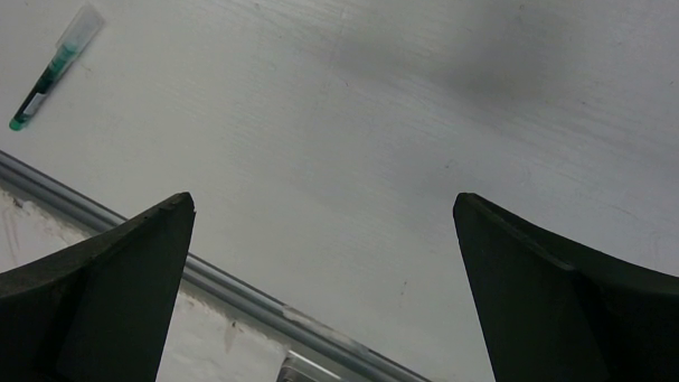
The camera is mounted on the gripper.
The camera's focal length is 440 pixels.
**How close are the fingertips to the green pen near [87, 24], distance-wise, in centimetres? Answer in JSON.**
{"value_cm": 20.4}

